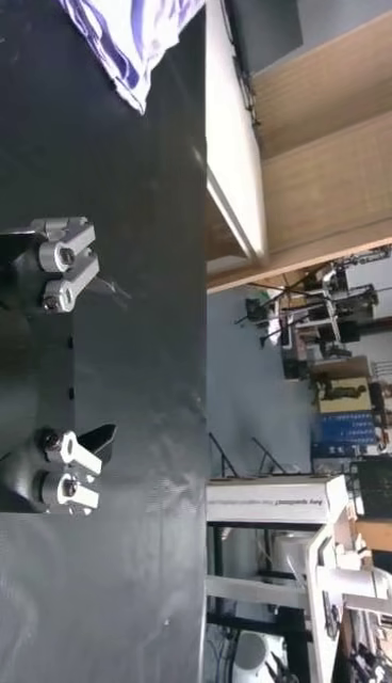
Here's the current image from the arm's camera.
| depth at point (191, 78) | 82.9 centimeters |
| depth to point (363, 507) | 178.2 centimeters |
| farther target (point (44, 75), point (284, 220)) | point (284, 220) |
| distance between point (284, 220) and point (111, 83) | 127.6 centimeters |
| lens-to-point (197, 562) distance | 47.7 centimeters |
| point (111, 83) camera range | 49.4 centimeters |
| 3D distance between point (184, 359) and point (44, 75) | 38.9 centimeters |
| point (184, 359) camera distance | 55.1 centimeters |
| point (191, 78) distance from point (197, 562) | 99.7 centimeters |
